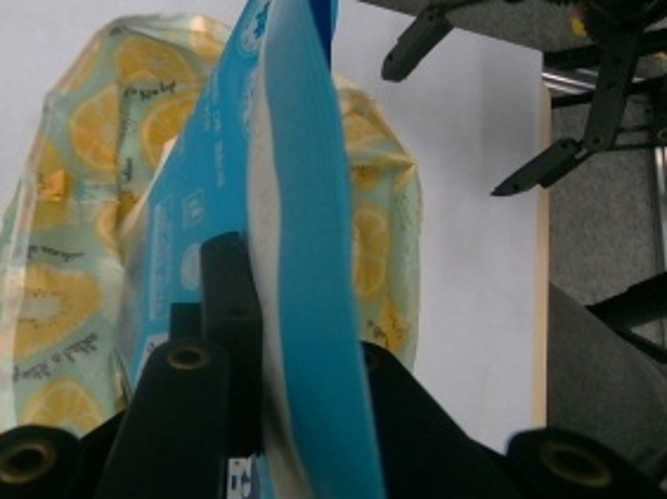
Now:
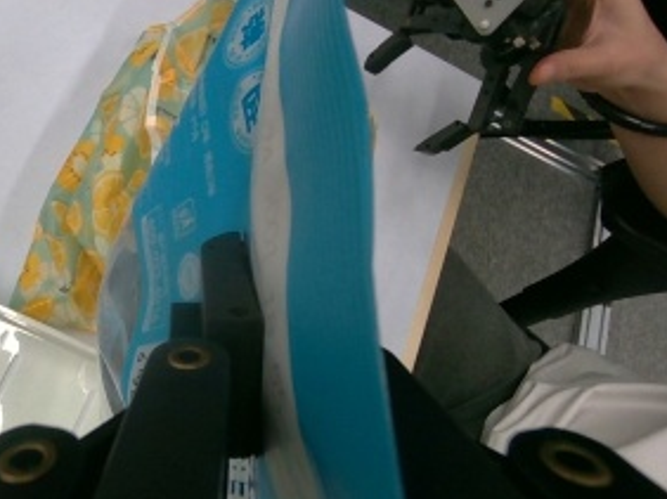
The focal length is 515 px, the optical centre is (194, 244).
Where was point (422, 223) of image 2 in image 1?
[509, 283]
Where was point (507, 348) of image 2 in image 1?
[647, 402]
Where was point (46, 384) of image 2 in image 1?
out of view
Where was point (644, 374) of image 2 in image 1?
out of view
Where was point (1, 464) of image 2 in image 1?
on the gripper
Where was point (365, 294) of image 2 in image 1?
on the gripper
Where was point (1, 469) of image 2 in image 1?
on the gripper
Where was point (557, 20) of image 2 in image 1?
out of view
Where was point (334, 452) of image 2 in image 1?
on the gripper
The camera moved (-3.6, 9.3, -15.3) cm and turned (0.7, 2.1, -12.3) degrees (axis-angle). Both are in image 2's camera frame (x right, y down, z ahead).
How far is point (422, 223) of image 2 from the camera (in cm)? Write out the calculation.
Same point in image 1: (509, 283)
Lens distortion: small
With the camera's turn undone = (509, 283) rotated by (-0.7, -2.1, 12.3) degrees = (469, 351)
Disparity in y = 351 - 223 = 128 px
Pixels from centre = 351 - 244 = 107 px
Depth = (focal length × move down - pixels from centre × move ahead) / disparity = (515 × 9.3 - 107 × (-15.3)) / 128 = (4789.5 - (-1637.1)) / 128 = 6426.6 / 128 = 50.2 cm
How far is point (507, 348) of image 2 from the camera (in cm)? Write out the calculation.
Same point in image 1: (647, 402)
Lens distortion: small
With the camera's turn undone = (647, 402) rotated by (-0.7, -2.1, 12.3) degrees = (574, 493)
Disparity in y = 493 - 348 = 145 px
Pixels from centre = 493 - 244 = 249 px
Depth = (focal length × move down - pixels from centre × move ahead) / disparity = (515 × 9.3 - 249 × (-15.3)) / 145 = (4789.5 - (-3809.7)) / 145 = 8599.2 / 145 = 59.3 cm
